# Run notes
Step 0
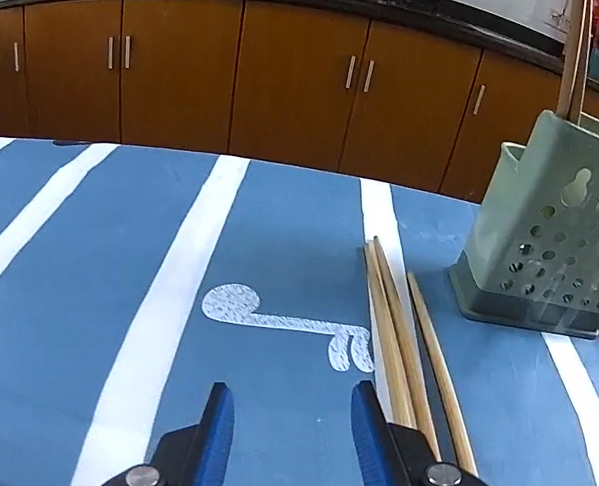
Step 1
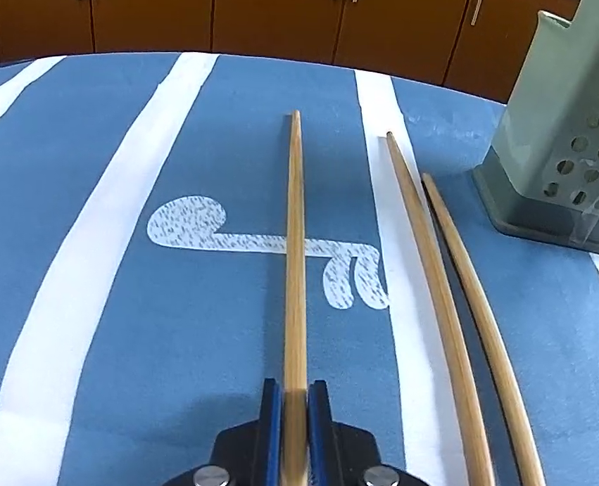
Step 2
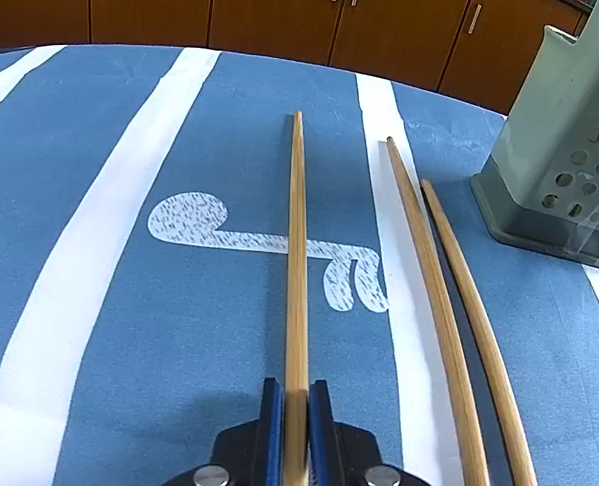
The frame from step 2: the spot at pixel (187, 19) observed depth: 1.14 m.
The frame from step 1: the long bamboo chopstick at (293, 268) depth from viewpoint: 0.16 m.
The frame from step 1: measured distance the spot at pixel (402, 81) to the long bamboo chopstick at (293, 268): 0.22 m.
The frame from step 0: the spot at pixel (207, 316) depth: 0.23 m.
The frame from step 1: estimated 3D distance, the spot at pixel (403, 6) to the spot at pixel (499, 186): 1.17 m.
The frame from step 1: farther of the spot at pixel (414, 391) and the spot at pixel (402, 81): The spot at pixel (402, 81).
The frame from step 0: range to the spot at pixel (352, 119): 1.35 m.
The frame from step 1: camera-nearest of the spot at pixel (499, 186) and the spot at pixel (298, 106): The spot at pixel (499, 186).
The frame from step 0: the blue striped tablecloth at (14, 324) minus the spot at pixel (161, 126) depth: -1.16 m.
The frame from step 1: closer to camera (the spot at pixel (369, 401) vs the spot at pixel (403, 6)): The spot at pixel (369, 401).
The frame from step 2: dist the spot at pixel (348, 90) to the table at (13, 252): 0.23 m.
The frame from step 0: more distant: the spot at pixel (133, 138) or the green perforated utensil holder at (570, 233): The spot at pixel (133, 138).
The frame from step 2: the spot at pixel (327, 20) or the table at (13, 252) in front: The table at (13, 252).
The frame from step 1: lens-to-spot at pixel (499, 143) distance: 0.21 m.
